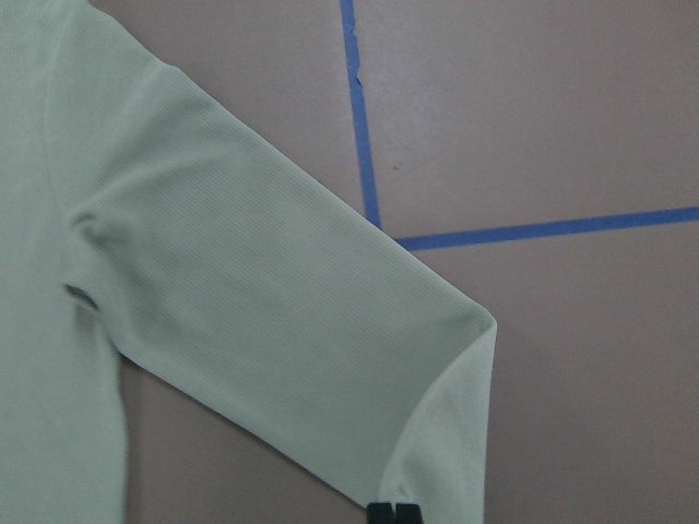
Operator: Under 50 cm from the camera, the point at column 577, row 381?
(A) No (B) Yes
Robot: B
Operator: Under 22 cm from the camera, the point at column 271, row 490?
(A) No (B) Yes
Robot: A
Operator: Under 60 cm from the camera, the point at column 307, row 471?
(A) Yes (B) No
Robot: A
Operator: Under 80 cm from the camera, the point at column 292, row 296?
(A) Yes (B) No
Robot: A
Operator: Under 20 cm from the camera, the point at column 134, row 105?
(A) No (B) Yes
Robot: A
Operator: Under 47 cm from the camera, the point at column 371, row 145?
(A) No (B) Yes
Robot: B
